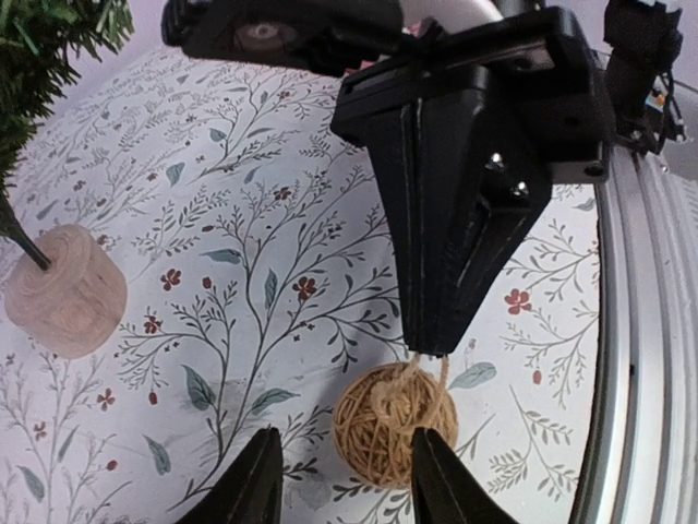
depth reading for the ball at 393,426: 12.7 centimeters.
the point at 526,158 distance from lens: 11.4 centimeters.
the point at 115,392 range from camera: 18.8 centimeters.
